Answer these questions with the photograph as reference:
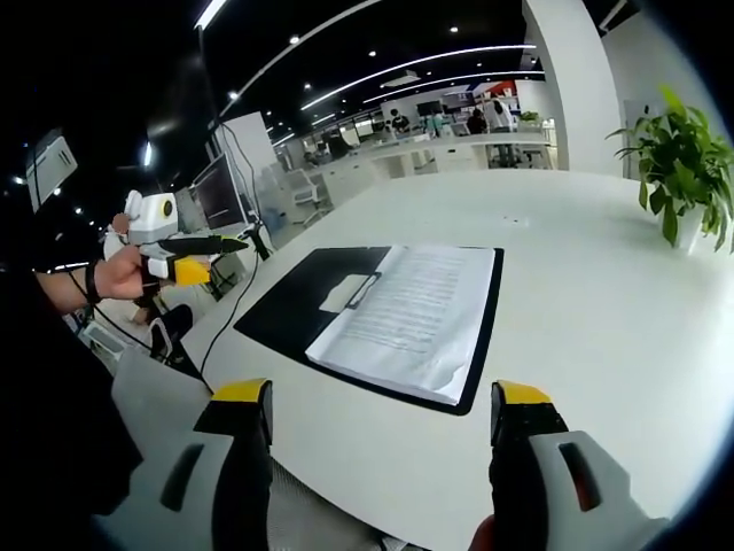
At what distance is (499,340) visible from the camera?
0.259 metres

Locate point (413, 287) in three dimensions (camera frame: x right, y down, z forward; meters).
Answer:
(0.059, 0.011, 0.378)

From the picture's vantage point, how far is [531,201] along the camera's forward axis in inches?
21.50

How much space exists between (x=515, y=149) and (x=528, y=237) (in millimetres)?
4112

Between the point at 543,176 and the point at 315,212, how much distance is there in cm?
313.2

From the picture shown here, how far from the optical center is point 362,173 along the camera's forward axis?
258.0 centimetres

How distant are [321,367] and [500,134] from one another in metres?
3.300

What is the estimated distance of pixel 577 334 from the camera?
0.216m

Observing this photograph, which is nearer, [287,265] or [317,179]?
[287,265]

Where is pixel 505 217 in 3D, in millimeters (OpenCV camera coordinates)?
(308, -151, 507)

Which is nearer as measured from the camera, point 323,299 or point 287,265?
point 323,299

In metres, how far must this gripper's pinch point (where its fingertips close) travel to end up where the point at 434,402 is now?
0.130

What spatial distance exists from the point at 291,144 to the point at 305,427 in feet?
17.576

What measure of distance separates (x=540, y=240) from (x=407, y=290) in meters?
0.290

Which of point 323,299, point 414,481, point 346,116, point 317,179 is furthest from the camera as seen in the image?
point 346,116

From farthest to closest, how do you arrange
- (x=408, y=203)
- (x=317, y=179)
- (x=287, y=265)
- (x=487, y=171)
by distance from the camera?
(x=317, y=179) > (x=487, y=171) > (x=408, y=203) > (x=287, y=265)

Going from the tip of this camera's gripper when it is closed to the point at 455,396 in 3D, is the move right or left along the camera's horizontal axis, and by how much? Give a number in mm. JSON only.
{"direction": "right", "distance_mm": 76}

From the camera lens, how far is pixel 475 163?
2099 mm

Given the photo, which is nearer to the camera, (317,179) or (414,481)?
(414,481)

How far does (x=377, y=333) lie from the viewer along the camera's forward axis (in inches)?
12.55

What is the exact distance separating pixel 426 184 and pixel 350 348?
32.39 inches

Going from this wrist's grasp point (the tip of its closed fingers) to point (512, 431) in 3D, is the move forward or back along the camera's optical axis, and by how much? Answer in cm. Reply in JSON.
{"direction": "back", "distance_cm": 6.3}

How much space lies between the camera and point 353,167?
2595 millimetres

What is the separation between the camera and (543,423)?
61 millimetres

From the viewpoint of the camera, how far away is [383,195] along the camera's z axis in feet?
3.087

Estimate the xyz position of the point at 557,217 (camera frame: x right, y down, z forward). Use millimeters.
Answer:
(430, -150, 441)

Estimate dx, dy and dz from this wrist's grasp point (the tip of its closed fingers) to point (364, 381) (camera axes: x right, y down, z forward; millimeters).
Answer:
(-18, 59, 146)
